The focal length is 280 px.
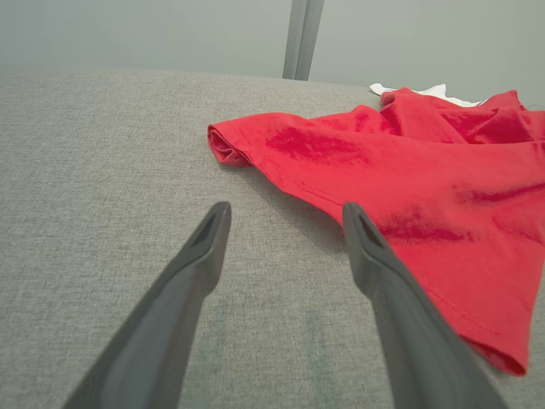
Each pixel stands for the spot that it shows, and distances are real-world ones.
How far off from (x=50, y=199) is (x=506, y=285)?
290mm

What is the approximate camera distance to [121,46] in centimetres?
58.7

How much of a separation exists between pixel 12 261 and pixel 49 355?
5.8 centimetres

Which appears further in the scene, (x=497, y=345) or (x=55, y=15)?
(x=55, y=15)

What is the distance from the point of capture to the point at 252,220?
17.8 cm

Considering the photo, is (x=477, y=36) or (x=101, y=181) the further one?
(x=477, y=36)

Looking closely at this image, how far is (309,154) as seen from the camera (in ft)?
0.684

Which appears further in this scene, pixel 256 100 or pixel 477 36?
pixel 477 36

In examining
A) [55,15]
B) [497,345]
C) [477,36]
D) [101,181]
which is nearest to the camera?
[497,345]

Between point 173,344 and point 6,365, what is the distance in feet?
0.359

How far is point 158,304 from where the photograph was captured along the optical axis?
6.7 centimetres

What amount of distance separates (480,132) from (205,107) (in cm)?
27.7

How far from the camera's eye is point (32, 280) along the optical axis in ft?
0.453

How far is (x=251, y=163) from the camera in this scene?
212mm

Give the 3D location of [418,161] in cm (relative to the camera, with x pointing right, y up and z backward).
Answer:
(10.8, 3.2, -20.1)

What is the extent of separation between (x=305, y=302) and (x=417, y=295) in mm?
88

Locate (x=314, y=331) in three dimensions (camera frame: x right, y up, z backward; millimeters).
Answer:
(21, -64, -140)

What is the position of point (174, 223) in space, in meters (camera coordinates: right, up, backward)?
(-0.059, -0.011, -0.170)

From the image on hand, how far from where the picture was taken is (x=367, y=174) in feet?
0.636

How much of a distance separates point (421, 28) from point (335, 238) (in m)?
0.719

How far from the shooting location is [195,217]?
0.573ft

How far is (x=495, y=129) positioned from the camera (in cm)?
26.2

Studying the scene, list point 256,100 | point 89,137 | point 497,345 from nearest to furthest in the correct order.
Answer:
point 497,345
point 89,137
point 256,100
